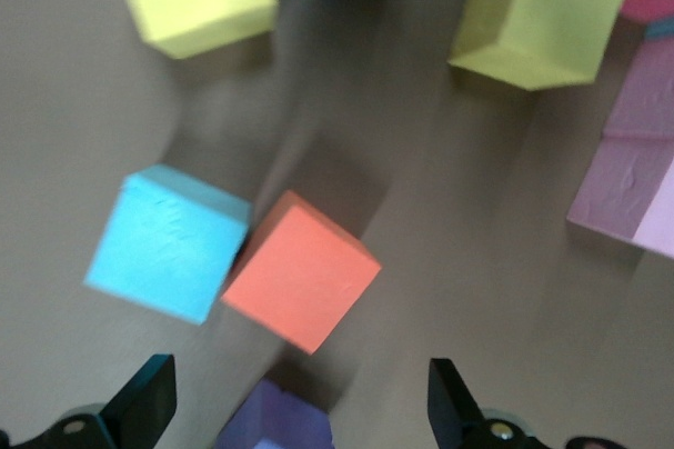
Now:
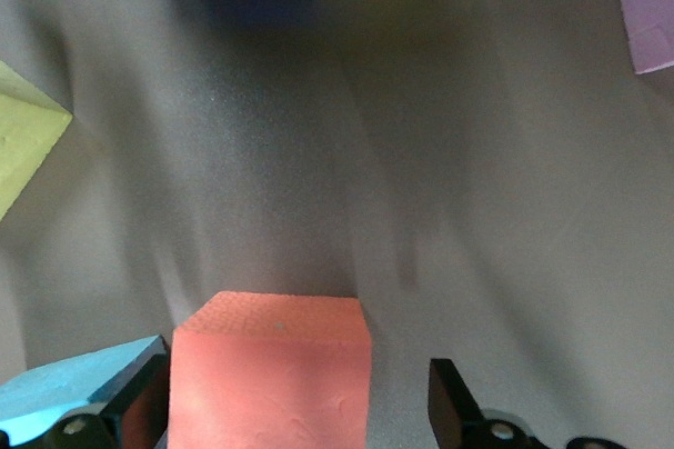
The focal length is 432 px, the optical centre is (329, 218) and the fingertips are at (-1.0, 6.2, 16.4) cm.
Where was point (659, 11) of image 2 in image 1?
[594, 196]
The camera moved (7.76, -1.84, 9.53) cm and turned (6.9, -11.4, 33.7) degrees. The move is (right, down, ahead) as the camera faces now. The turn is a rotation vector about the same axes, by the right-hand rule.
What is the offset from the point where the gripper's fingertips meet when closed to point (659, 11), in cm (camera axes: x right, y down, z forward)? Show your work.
Same point in image 1: (594, 196)
Lens distortion: small
Corrected for the turn = (594, 196) rotated by (-6.9, 11.4, -33.7) degrees = (665, 58)
Parallax in y = 58 − 11 = 47 px
Pixels from centre = 58 − 218 = -160 px
Depth = (focal length × move down − pixels from centre × move ahead) / parallax = (432 × (-1.84) − (-160) × 9.53) / 47 = (-794.88 − (-1524.8)) / 47 = 729.92 / 47 = 15.5 cm
Right of the camera = (x − centre x) × depth / focal length = (659 − 329) × 15.5 / 432 = 11.8 cm
Down from the camera = (y − centre y) × depth / focal length = (11 − 218) × 15.5 / 432 = -7.4 cm
Offset = (right, down, depth) − fingertips = (11.8, -7.4, 15.5) − (-1.0, 6.2, 16.4) = (12.8, -13.6, -0.9) cm
Is that point where the fingertips would close? no
